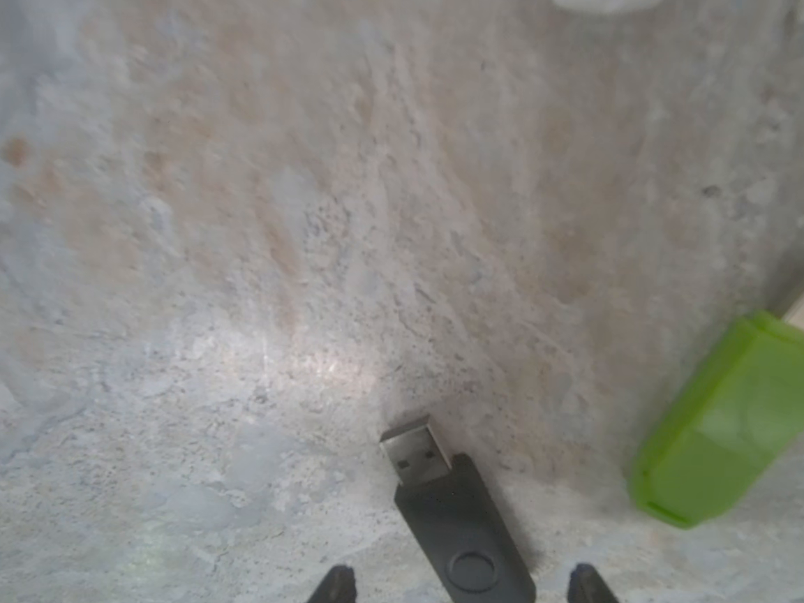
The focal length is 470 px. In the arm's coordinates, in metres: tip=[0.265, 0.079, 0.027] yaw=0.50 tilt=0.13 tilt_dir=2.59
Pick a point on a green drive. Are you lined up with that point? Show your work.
Green drive: at (738, 424)
Going straight down, the gripper lands at: (466, 536)
Offset right in the picture ≈ 0.051 m
Offset up in the picture ≈ 0.031 m
Picture right, in the arm's axes = (cos(yaw), sin(yaw)) = (cos(0.50), sin(0.50)) = (0.878, 0.479)
Picture up, in the arm's axes = (-sin(yaw), cos(yaw)) = (-0.479, 0.878)
Move = offset right × picture right + offset up × picture up = 0.051 × (0.878, 0.479) + 0.031 × (-0.479, 0.878) = (0.030, 0.052) m
Goal = tip + move = (0.265, 0.079) + (0.030, 0.052) = (0.295, 0.131) m
Length of the move = √(0.030² + 0.052²) = 0.060 m
Lined up (within 0.02 m)? 0.060 ≥ 0.02, so no
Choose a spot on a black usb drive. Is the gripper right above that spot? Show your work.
Black usb drive: at (466, 544)
Going straight down, the gripper lands at: (466, 536)
Offset right in the picture ≈ 0.000 m
Offset up in the picture ≈ -0.002 m
Picture right, in the arm's axes = (cos(yaw), sin(yaw)) = (cos(0.50), sin(0.50)) = (0.878, 0.479)
Picture up, in the arm's axes = (-sin(yaw), cos(yaw)) = (-0.479, 0.878)
Move = offset right × picture right + offset up × picture up = 0.000 × (0.878, 0.479) + (-0.002) × (-0.479, 0.878) = (0.001, -0.002) m
Goal = tip + move = (0.265, 0.079) + (0.001, -0.002) = (0.266, 0.077) m
Length of the move = √(0.001² + (-0.002)²) = 0.002 m
Lined up (within 0.02 m)? 0.002 < 0.02, so yes
